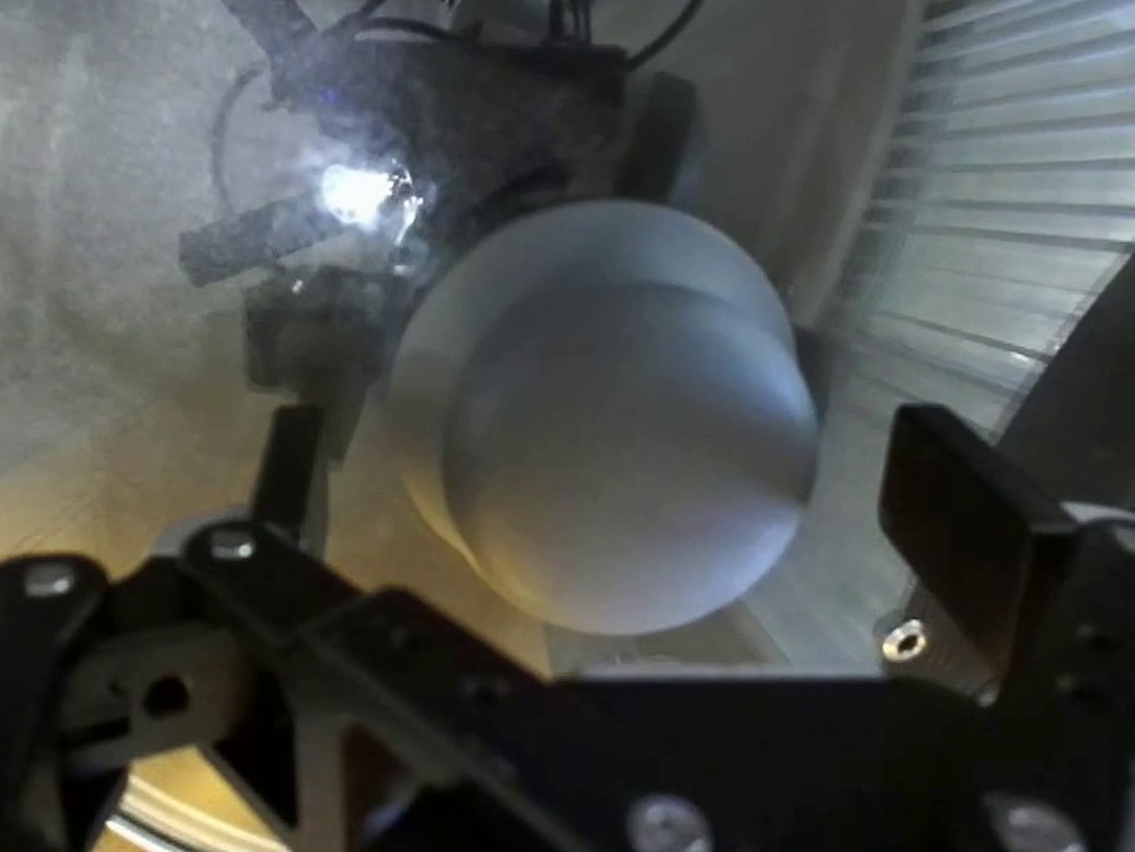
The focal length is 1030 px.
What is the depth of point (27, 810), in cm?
8.0
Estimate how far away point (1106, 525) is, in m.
0.122
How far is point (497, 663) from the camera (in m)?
0.091
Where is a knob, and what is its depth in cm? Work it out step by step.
Position in the image: (629, 456)
Opposite edges: (443, 459), (814, 459)
Size in the image = 814 - 443 = 371 px
True size ~ 4.8 cm
Depth = focal length * true size / size in the image = 1030 * 4.8 / 371 = 13.3 cm
